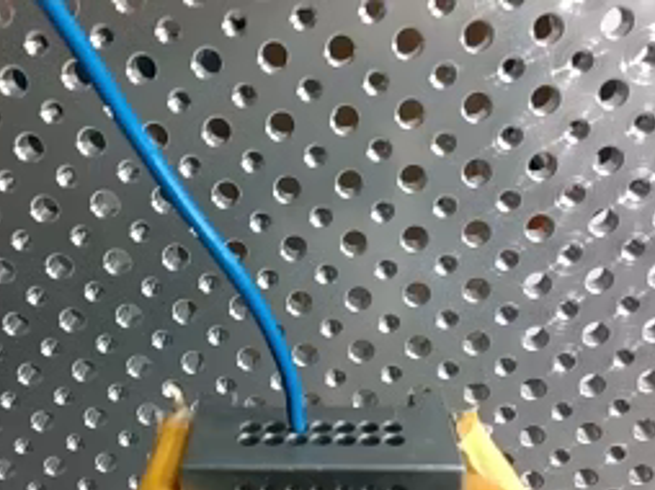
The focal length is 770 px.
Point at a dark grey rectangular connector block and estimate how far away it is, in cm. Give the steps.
Location: (372, 468)
Endpoints: (183, 469), (456, 456)
Size in the image = √((456 − 183)² + (469 − 456)²) = 273 px
Real size ≈ 4.0 cm
Depth = focal length × real size ÷ size in the image = 770 × 4.0 ÷ 273 = 11.3 cm
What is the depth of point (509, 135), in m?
0.246
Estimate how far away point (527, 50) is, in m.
0.230
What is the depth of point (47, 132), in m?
0.245
